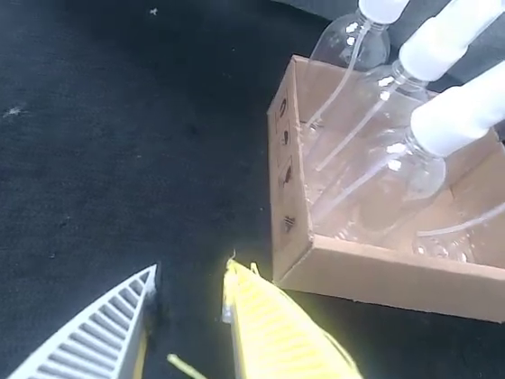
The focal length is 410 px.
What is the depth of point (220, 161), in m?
0.282
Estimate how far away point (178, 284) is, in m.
0.221
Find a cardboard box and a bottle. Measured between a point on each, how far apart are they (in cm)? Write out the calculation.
Cardboard box: pixel (311, 262), depth ≈ 20.8 cm
Bottle: pixel (393, 180), depth ≈ 18.6 cm
Gap across the image ≈ 5.1 cm
Depth gap = 20.8 − 18.6 = 2.2 cm
Distance = √(gap across the image² + depth gap²) = √(5.1² + 2.2²) = 5.6 cm
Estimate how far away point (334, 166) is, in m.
0.292
